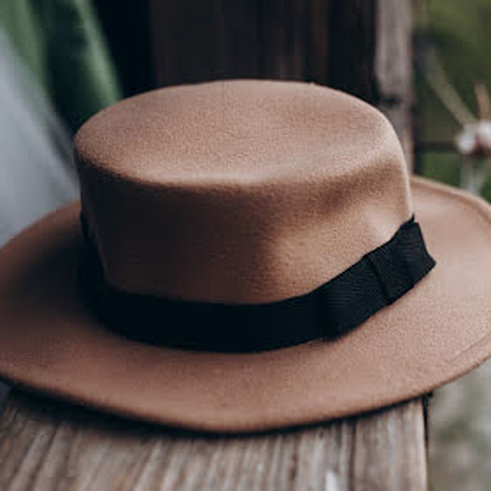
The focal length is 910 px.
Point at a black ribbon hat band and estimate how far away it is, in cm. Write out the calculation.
Pixel: (262, 320)
Endpoints: (100, 320), (434, 263)
Size in the image = √((434 − 100)² + (320 − 263)²) = 339 px
Physical size ≈ 18.8 cm
Depth = focal length × physical size / size in the image = 910 × 18.8 / 339 = 50.5 cm
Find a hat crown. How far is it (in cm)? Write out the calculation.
Pixel: (237, 190)
Endpoints: (83, 197), (405, 179)
Size in the image = √((405 − 83)² + (197 − 179)²) = 323 px
Physical size ≈ 17.8 cm
Depth = focal length × physical size / size in the image = 910 × 17.8 / 323 = 50.1 cm
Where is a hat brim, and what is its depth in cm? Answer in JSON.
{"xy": [258, 384], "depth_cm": 48.5}
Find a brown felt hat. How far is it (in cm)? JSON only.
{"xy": [248, 265], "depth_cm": 49.3}
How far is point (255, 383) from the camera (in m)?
0.486
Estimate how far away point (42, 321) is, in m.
0.536
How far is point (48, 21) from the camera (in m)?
0.730
